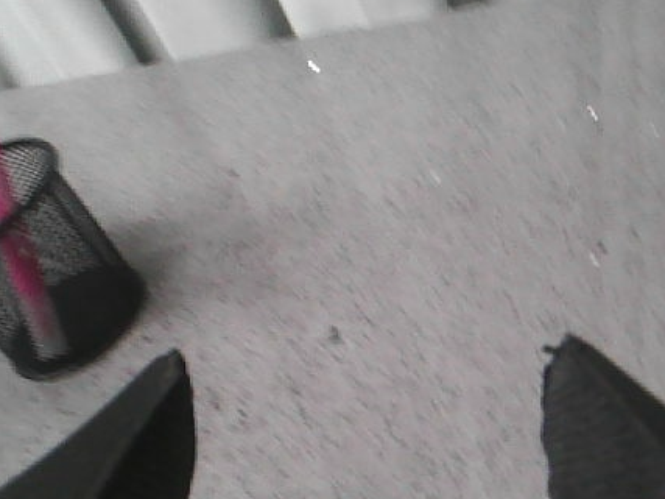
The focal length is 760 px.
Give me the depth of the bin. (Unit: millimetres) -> around 409 mm
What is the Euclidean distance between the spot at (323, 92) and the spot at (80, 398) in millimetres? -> around 266 mm
